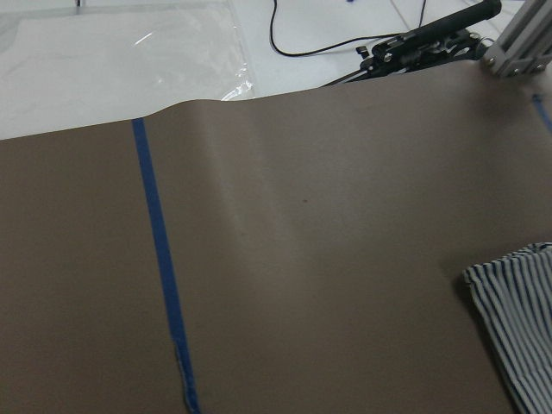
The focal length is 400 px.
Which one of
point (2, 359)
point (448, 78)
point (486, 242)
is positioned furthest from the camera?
point (448, 78)

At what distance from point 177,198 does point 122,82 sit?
261mm

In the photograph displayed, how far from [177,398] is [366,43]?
538mm

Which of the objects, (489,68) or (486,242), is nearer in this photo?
(486,242)

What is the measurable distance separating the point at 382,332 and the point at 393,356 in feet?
0.059

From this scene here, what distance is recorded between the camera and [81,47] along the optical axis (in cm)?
52.3

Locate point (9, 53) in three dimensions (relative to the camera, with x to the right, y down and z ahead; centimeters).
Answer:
(-33.7, -19.7, 50.4)

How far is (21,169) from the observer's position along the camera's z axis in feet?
1.062

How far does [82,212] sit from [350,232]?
215 millimetres

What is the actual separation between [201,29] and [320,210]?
369 millimetres

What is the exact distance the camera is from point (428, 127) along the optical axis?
1.291 feet

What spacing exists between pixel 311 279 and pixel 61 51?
449mm

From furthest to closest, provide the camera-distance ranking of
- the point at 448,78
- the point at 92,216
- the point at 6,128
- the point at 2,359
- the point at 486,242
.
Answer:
the point at 6,128, the point at 448,78, the point at 486,242, the point at 92,216, the point at 2,359

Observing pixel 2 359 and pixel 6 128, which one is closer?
pixel 2 359

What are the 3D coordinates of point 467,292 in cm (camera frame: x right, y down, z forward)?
(15.4, 6.7, 32.2)

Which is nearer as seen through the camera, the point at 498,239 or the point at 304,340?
the point at 304,340

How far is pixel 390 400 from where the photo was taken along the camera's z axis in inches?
10.95

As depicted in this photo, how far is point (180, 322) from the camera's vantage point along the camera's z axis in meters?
0.286

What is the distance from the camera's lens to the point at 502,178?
376 mm

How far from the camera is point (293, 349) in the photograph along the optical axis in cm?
28.6

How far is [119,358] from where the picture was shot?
27.1cm

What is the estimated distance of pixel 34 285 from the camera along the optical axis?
0.286m

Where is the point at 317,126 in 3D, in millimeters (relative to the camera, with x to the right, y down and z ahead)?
(39, -78, 378)
